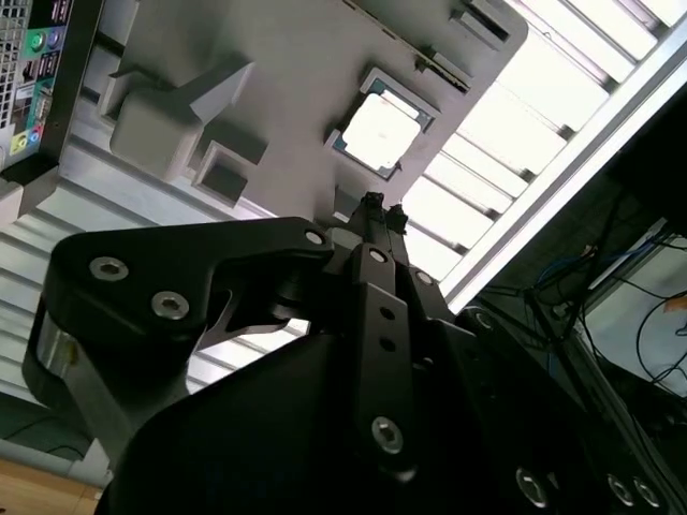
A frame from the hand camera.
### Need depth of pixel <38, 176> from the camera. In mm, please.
~292 millimeters.

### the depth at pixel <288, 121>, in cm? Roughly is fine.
~30 centimeters.

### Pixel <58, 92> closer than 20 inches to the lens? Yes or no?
Yes.

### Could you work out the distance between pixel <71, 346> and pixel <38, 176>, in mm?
~282 millimeters.

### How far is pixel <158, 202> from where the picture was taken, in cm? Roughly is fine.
~35 centimeters.

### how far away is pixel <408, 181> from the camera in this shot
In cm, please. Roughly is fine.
~33 centimeters.

